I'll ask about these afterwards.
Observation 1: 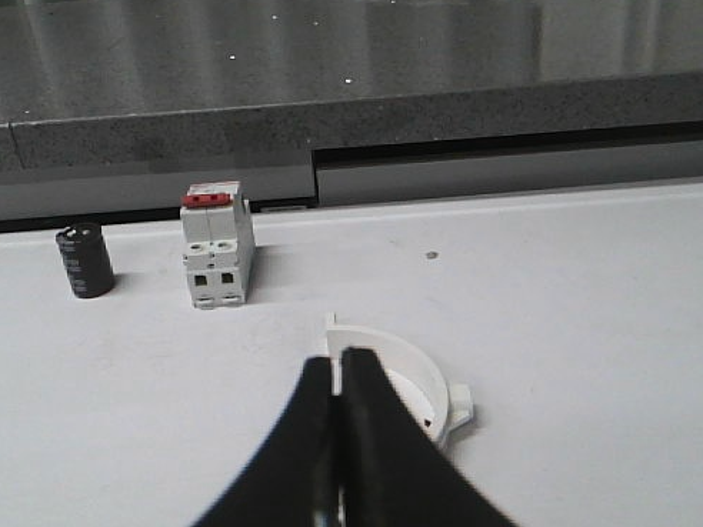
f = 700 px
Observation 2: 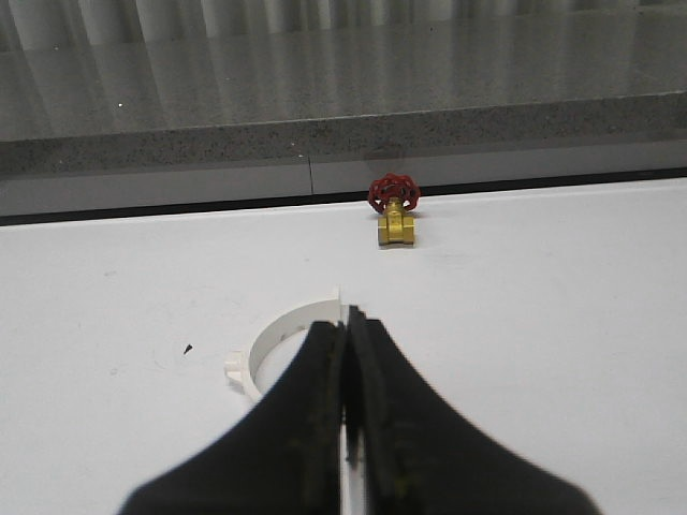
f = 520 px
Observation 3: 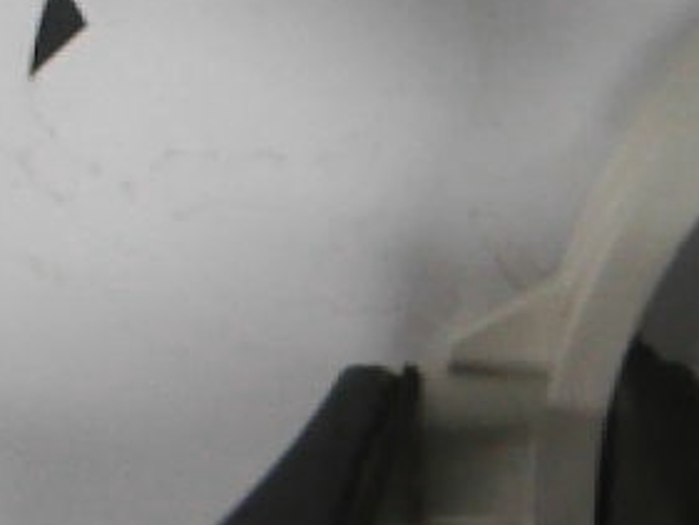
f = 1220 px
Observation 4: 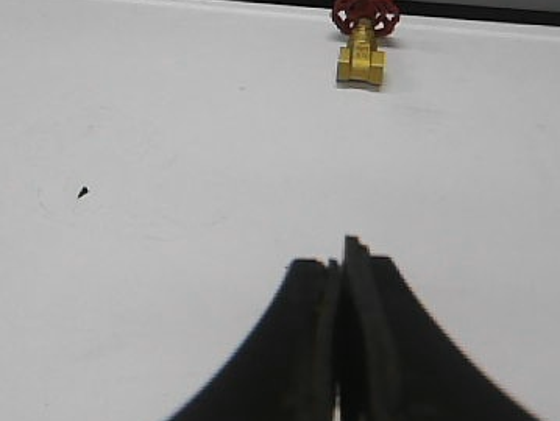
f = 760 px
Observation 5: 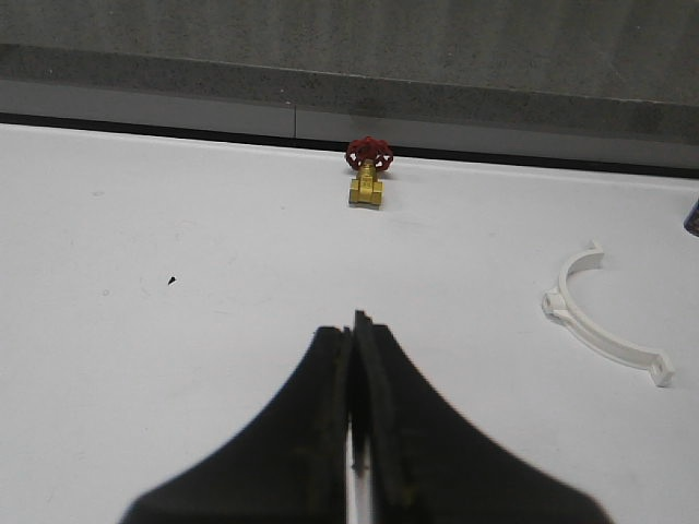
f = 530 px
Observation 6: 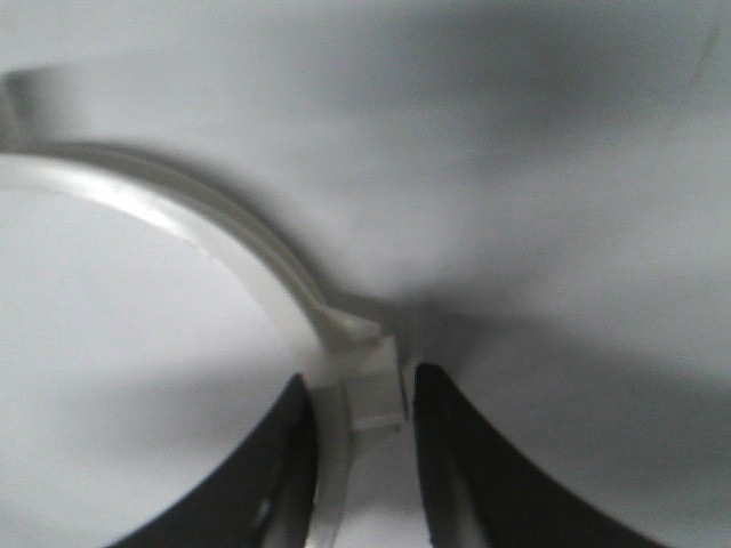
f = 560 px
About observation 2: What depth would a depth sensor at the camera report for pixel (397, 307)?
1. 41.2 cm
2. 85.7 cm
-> 1.
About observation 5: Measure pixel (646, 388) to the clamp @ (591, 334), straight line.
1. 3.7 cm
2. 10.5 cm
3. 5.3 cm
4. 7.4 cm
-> 3.
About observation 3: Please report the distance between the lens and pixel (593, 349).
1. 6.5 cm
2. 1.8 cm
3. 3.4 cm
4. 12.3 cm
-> 4.
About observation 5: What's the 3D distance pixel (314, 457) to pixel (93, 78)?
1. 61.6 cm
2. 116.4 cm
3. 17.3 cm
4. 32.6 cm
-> 1.
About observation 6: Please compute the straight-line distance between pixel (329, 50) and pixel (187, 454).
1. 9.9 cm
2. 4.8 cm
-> 1.
